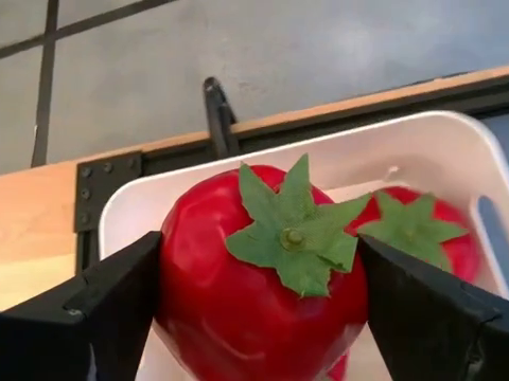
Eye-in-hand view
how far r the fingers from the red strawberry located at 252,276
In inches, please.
roughly 1.0 inches
